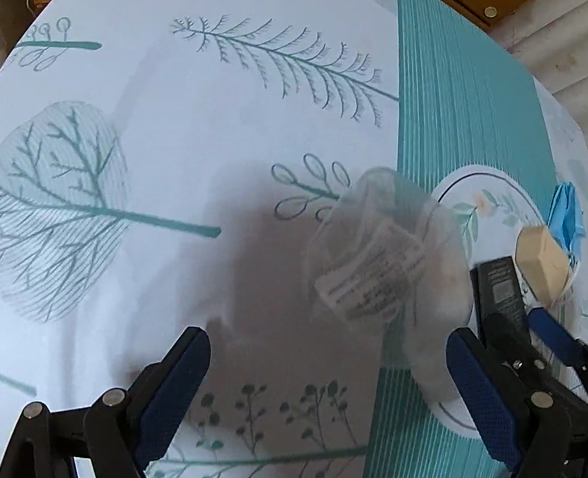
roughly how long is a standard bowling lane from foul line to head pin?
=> It's 60 feet, or about 18.3 m.
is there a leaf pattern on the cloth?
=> Yes, green leaves and sprigs.
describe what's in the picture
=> A black gripper reaches over a white and green leaf-patterned cloth with a clear, crumpled plastic-looking item bearing a white label, and a few small objects at the right edge.
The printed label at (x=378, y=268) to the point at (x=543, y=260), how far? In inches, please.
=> 5.3 inches.
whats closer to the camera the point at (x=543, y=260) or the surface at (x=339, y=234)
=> The surface at (x=339, y=234).
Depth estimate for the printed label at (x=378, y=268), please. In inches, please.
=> 6.1 inches.
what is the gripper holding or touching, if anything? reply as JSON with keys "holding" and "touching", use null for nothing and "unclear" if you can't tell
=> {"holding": null, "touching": "unclear"}
